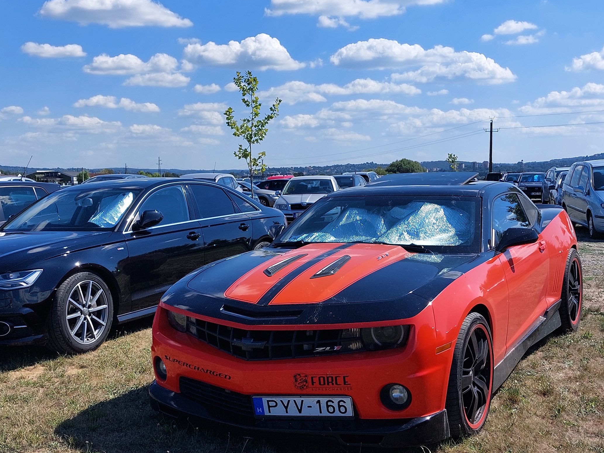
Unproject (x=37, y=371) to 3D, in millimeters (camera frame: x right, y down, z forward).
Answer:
(-2132, 1169, 5149)

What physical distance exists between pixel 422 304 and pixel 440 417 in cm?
57

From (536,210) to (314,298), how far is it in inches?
123

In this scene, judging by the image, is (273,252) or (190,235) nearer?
(273,252)

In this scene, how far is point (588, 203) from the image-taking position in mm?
14633

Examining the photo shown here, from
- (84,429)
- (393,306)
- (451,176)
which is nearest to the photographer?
(393,306)

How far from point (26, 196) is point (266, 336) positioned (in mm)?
6515

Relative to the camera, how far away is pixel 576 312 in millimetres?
5860

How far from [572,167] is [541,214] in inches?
474

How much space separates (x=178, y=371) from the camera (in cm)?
360

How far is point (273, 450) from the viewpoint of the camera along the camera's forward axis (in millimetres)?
3404

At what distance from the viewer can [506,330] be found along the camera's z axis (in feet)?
13.3

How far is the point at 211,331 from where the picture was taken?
346 cm

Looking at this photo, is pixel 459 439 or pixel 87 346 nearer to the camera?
pixel 459 439

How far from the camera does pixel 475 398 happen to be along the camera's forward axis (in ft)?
11.6

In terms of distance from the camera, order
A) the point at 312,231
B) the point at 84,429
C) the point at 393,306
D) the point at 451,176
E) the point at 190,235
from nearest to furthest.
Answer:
the point at 393,306
the point at 84,429
the point at 312,231
the point at 451,176
the point at 190,235

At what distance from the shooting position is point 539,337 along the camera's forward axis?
4879 millimetres

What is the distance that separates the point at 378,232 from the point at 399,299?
1.27 meters

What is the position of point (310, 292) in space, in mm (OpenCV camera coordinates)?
(42, 351, 3400)

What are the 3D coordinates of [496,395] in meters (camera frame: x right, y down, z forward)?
(1.27, 1.10, 4.19)

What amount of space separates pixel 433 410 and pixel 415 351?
1.10 ft

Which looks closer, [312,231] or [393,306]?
[393,306]

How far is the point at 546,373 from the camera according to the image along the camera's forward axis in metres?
4.65
